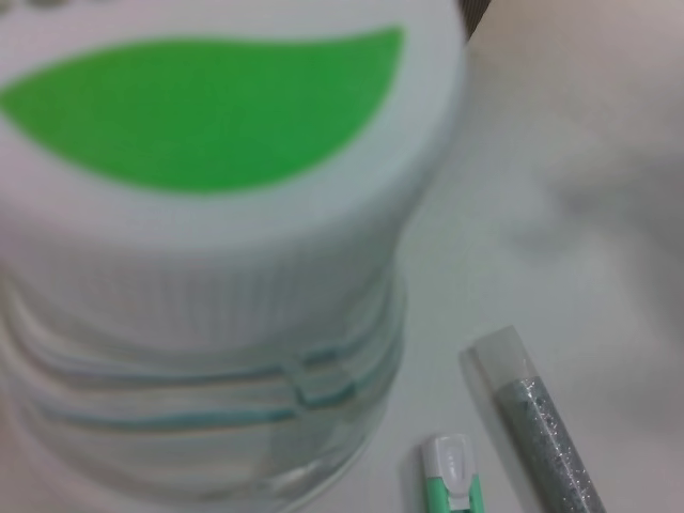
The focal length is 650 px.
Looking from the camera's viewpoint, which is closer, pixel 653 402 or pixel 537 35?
pixel 653 402

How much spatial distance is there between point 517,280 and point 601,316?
0.105 feet

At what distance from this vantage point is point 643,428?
0.221 metres

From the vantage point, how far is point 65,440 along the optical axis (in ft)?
0.619

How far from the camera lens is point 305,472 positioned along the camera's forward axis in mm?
197

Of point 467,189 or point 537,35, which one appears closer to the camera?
point 467,189

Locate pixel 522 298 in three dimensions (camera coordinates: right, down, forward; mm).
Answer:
(66, 14, 231)

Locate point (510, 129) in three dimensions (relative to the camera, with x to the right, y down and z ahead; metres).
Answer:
(0.069, -0.051, 0.256)

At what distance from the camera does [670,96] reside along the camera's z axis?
0.902ft

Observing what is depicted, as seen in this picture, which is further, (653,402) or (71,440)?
(653,402)

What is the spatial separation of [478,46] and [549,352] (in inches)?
5.03

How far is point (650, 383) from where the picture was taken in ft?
0.745

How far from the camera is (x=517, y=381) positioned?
0.219 metres

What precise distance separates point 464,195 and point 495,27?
0.082 metres

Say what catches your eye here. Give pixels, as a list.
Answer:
- bottle (214, 268)

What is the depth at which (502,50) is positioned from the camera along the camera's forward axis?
10.61 inches

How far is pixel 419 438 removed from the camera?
20.8 centimetres

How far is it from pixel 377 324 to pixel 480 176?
0.240 feet
